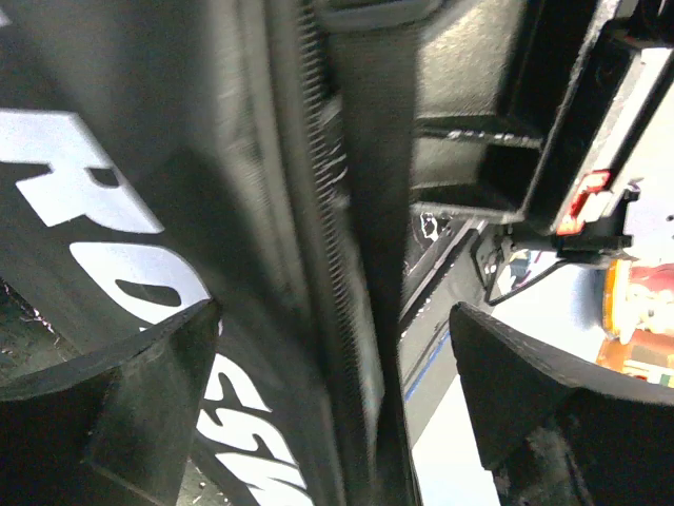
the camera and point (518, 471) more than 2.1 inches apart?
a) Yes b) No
a
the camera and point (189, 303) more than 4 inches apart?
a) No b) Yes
b
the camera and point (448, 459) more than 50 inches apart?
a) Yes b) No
b
